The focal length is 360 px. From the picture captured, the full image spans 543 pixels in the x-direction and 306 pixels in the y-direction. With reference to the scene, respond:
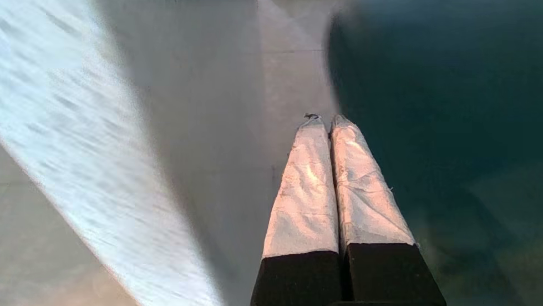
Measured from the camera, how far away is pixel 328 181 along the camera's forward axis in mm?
106

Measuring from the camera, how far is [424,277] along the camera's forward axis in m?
0.073

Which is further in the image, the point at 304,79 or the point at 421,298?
the point at 304,79

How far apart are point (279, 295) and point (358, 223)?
2.7 cm

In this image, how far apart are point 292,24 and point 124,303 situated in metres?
1.288

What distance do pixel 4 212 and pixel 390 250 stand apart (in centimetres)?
116.9

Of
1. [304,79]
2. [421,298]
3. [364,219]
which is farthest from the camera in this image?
[304,79]

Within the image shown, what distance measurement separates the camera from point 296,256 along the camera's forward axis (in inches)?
3.19

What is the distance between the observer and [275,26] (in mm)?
1621

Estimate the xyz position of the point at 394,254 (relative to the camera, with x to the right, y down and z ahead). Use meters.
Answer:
(0.027, 0.022, 0.079)

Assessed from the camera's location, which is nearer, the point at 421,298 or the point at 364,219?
the point at 421,298

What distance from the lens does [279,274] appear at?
77mm

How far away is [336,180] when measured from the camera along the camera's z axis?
10.7 centimetres

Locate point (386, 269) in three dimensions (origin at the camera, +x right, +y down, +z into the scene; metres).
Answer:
(0.025, 0.025, 0.076)

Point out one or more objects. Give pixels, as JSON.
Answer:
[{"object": "stool", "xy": [494, 110]}]

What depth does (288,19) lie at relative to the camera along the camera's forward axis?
165.7 centimetres

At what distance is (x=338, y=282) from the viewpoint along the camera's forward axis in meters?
0.074

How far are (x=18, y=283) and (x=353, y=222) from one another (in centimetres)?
99.8
